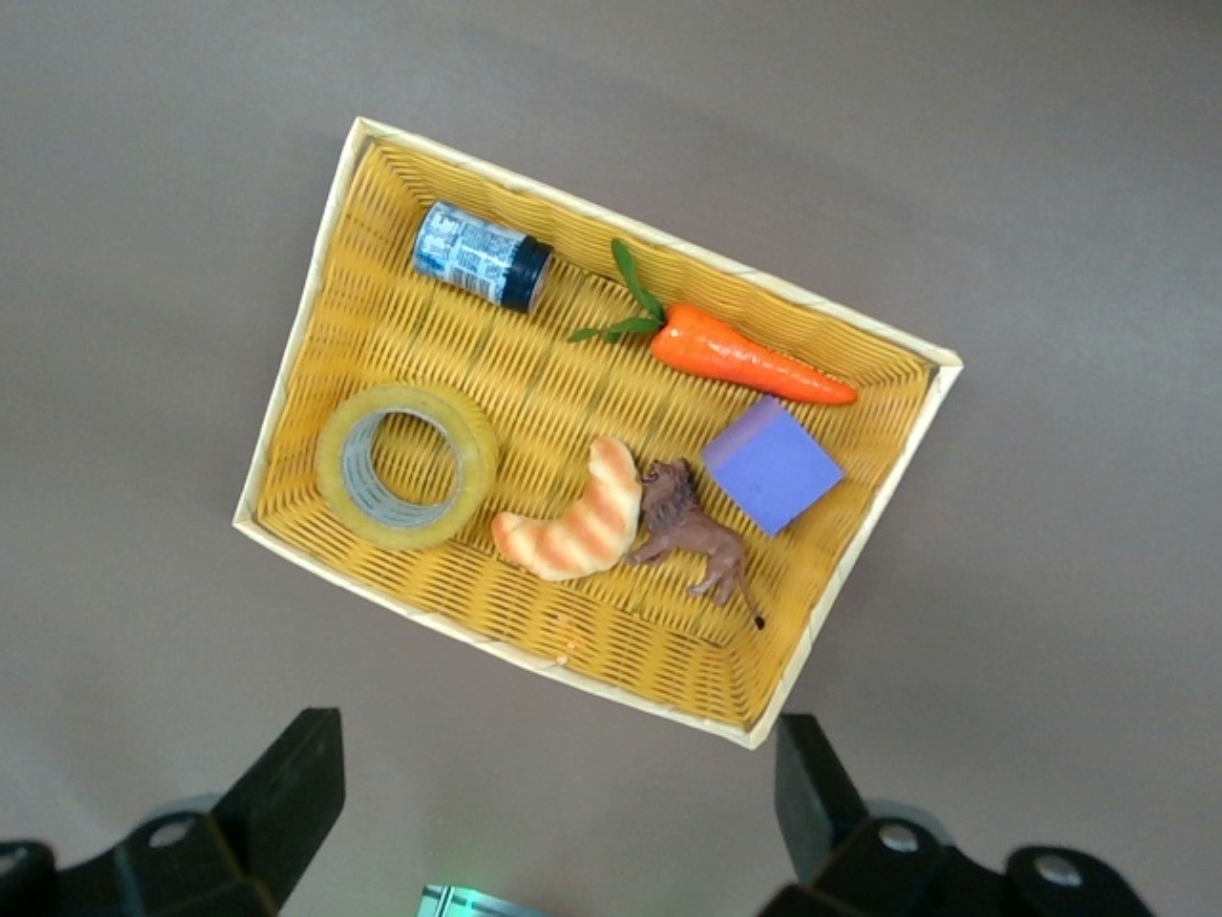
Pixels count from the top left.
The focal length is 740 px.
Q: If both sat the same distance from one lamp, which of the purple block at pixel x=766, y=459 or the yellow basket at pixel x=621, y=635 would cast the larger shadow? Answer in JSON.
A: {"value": "the yellow basket"}
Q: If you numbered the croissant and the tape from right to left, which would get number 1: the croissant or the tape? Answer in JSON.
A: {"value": "the croissant"}
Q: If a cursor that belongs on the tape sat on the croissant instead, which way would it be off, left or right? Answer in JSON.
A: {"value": "right"}
